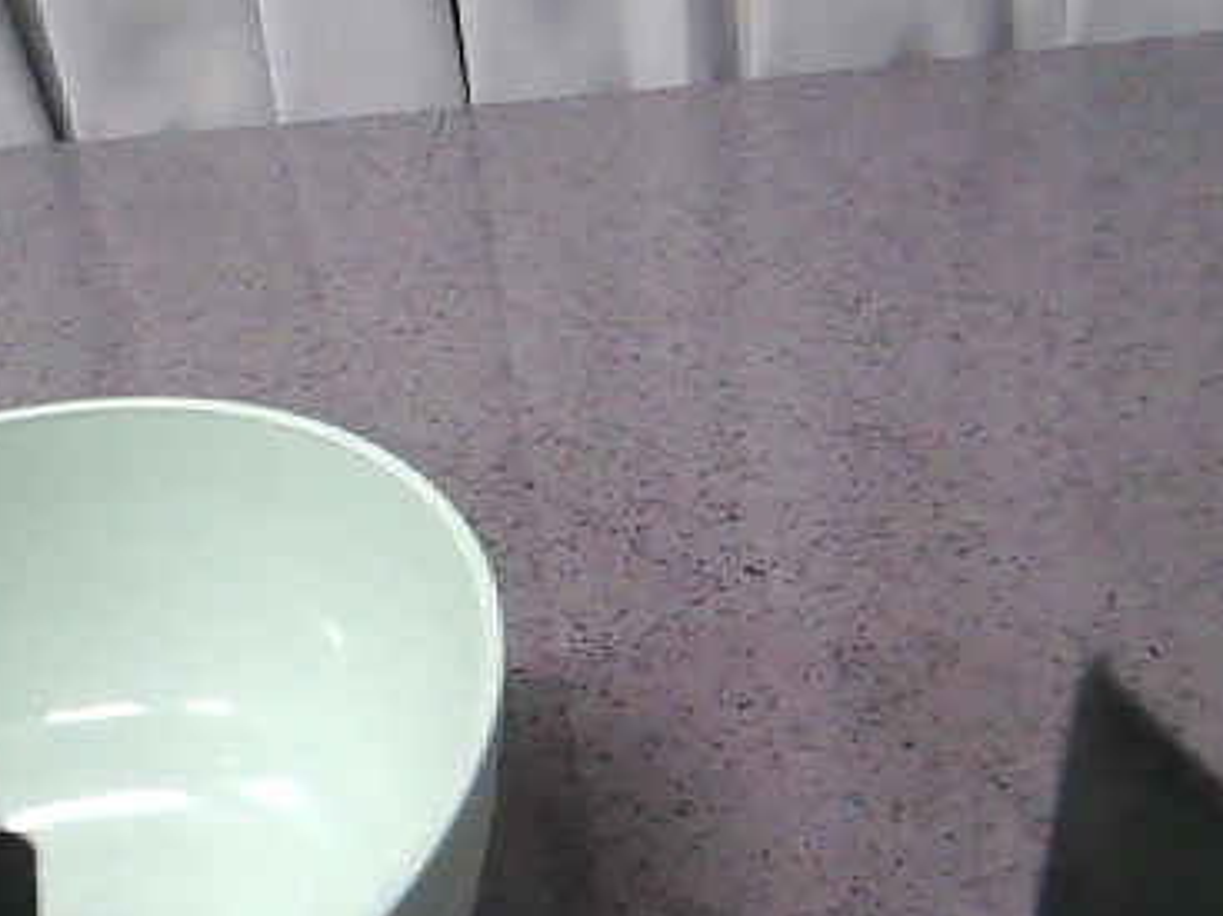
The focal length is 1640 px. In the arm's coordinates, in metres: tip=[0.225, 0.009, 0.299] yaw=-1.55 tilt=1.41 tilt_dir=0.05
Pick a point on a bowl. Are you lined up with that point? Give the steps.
Bowl: at (198, 624)
Going straight down, the gripper lands: below the image
Offset right in the image ≈ -0.093 m
Offset up in the image ≈ 0.211 m
Image right, in the arm's axes = (cos(yaw), sin(yaw)) = (cos(-1.55), sin(-1.55)) = (0.021, -1.000)
Image up, in the arm's axes = (-sin(yaw), cos(yaw)) = (1.000, 0.021)
Move = offset right × image right + offset up × image up = -0.093 × (0.021, -1.000) + 0.211 × (1.000, 0.021) = (0.209, 0.097) m
New position = tip + move = (0.225, 0.009) + (0.209, 0.097) = (0.434, 0.106) m
Distance to move = √(0.209² + 0.097²) = 0.230 m
Lined up (within 0.02 m)? 0.230 ≥ 0.02, so no
